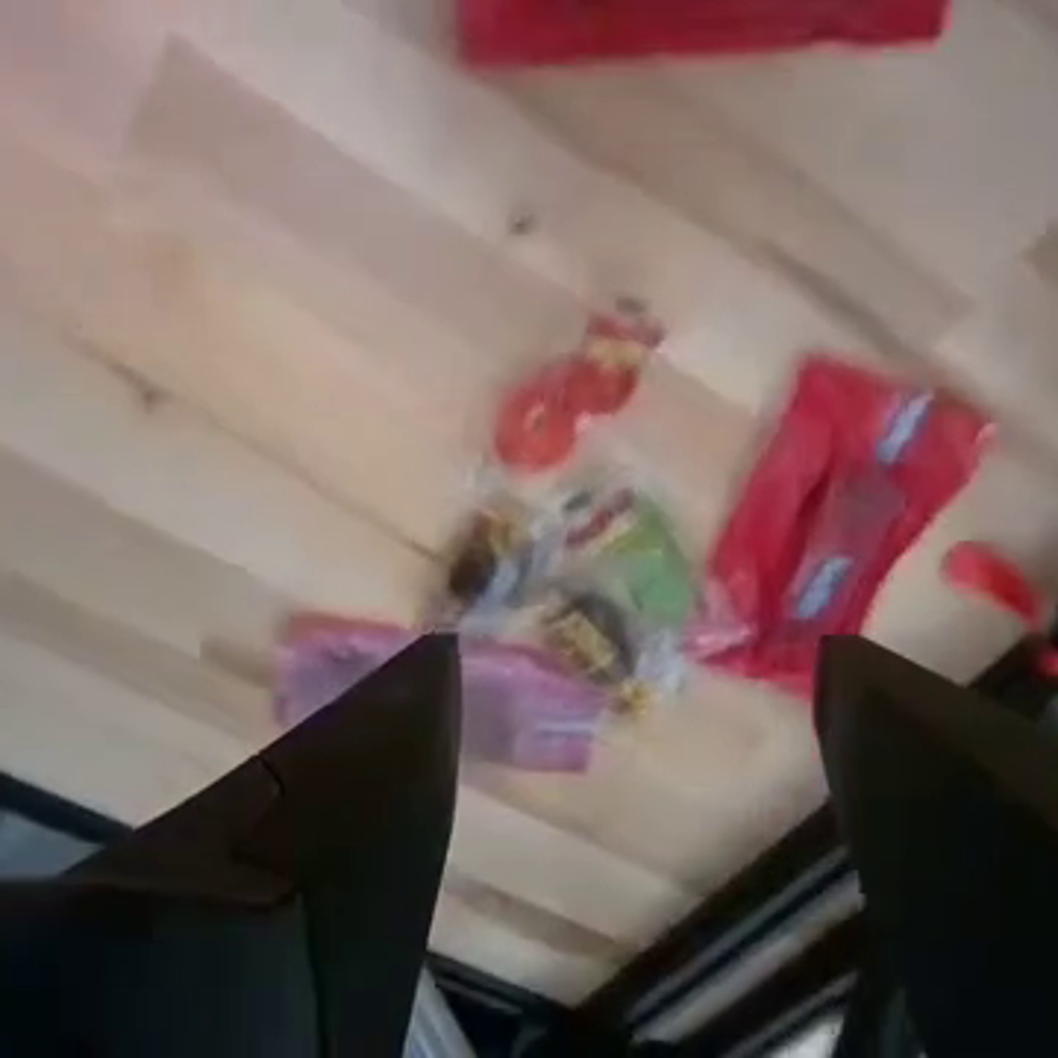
The vector from the red packet seen at <865, 465> to the pink packet seen at <533, 706> has a length of 13.7 cm.
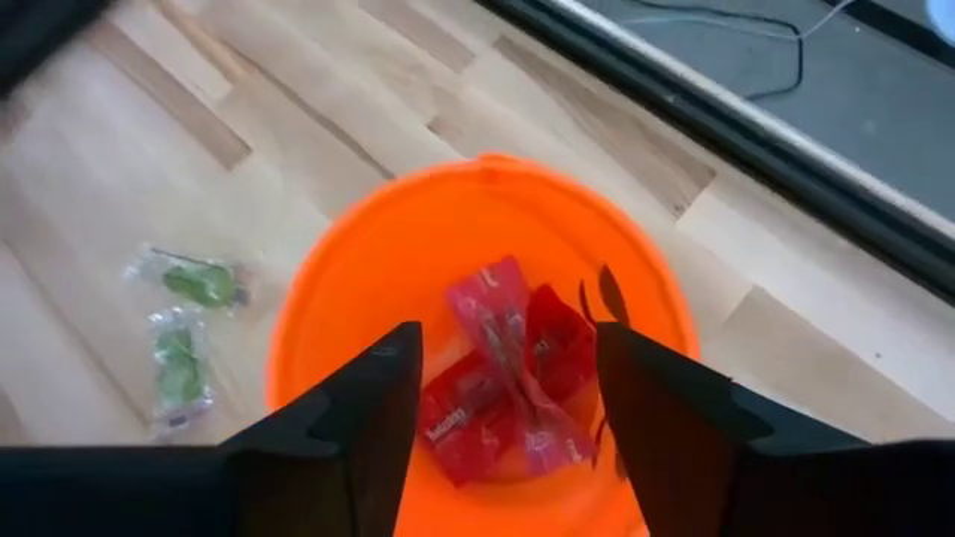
The vector from the red packet seen at <561, 340> to the pink packet seen at <488, 296> has a length of 4.5 cm.
